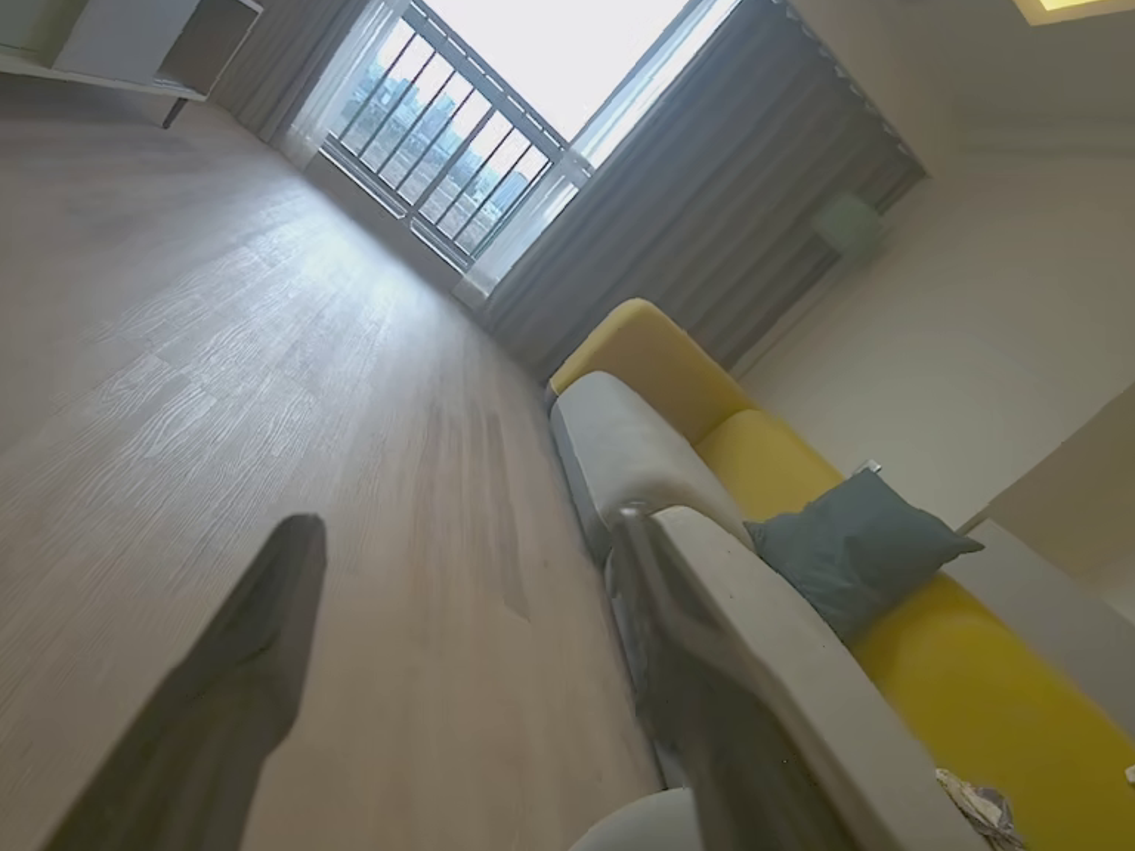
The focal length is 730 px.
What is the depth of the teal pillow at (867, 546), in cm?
207.9
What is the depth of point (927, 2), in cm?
303.2
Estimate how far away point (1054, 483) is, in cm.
223.8
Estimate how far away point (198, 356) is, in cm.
139.5
